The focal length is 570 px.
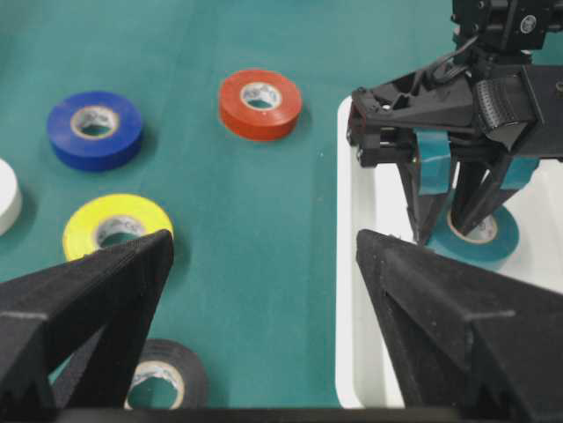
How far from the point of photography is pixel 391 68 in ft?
1.85

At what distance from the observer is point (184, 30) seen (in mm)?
547

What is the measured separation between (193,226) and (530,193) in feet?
0.95

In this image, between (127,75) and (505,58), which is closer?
(505,58)

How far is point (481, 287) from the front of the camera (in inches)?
3.91

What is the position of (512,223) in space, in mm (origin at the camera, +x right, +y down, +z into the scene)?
(165, 4, 405)

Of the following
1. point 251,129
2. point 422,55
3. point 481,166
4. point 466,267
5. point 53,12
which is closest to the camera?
point 466,267

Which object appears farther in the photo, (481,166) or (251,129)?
(251,129)

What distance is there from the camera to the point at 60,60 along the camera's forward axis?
0.50 m

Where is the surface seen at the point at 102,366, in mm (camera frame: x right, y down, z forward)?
(-37, 31, 121)

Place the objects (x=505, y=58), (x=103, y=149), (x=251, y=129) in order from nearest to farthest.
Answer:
(x=505, y=58), (x=103, y=149), (x=251, y=129)

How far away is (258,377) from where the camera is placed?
36.0 centimetres

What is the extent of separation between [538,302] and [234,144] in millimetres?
397

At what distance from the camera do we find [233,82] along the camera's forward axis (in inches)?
19.19

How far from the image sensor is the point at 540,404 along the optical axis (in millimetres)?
78

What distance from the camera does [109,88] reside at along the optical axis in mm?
487

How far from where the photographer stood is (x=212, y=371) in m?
0.36

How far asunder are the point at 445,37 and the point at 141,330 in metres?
0.57

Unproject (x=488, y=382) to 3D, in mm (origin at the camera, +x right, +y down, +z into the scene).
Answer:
(29, 23, 80)

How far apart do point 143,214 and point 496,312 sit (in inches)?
13.28

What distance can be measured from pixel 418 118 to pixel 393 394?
0.572ft

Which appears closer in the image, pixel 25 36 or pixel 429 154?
pixel 429 154

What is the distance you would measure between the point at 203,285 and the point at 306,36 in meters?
0.30
